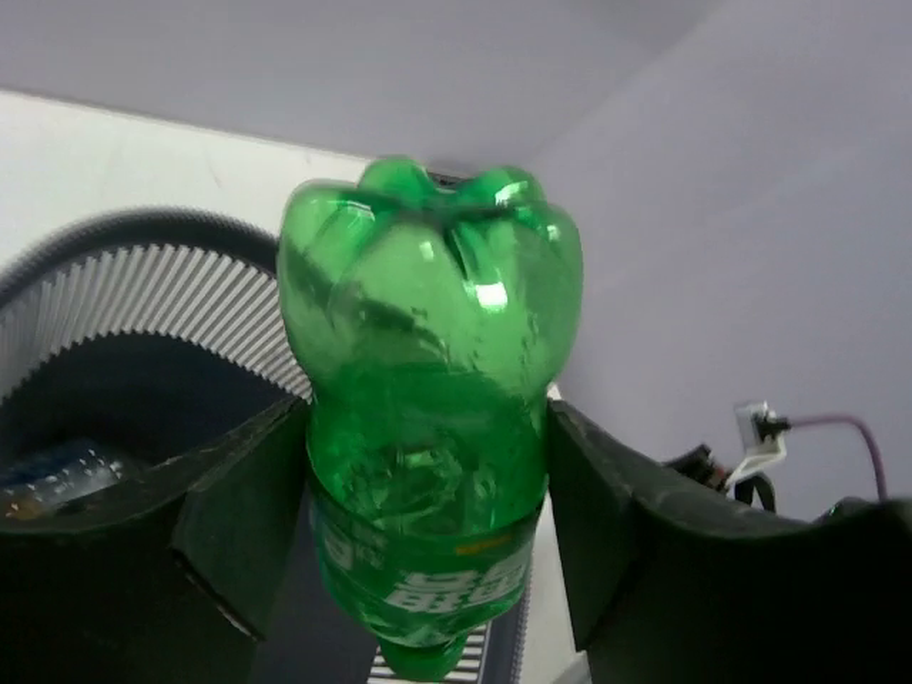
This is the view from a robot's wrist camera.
Q: How far would the fingers have to move in a straight line to touch the green bottle? Use inches. A rough figure will do. Number only.
A: 2
